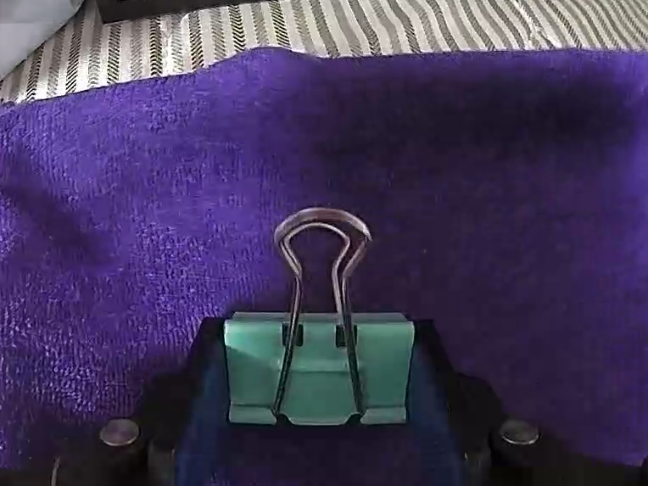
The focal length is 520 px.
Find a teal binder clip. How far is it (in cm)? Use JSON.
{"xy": [309, 371], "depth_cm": 10.9}
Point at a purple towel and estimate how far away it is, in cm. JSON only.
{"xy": [549, 203], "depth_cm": 15.0}
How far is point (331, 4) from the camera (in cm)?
19.4
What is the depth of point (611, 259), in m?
0.143
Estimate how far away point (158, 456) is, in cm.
6.8
